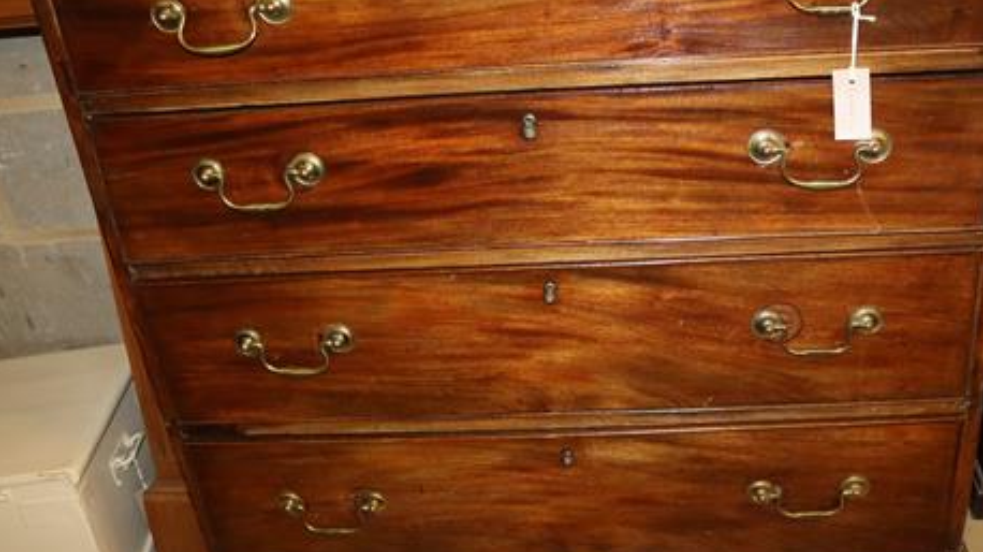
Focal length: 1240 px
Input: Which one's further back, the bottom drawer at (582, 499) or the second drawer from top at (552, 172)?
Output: My answer is the bottom drawer.
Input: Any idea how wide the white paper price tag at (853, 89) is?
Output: Approximately 0.03 meters.
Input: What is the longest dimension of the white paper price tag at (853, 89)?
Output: Estimated 0.13 meters.
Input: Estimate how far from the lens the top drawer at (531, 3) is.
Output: It's 1.18 meters away.
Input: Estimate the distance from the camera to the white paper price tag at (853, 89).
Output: The camera is 1.19 meters from the white paper price tag at (853, 89).
